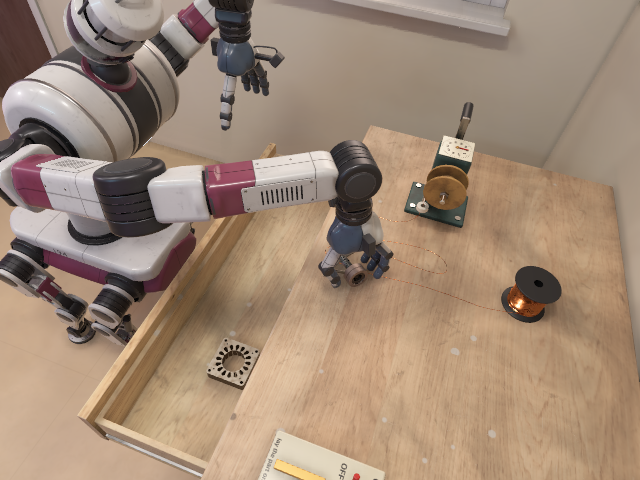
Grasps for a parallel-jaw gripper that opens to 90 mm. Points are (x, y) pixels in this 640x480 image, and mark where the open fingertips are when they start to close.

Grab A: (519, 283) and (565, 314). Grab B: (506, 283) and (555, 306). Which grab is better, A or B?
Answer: B

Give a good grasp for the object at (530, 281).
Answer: [[509, 278], [554, 308]]

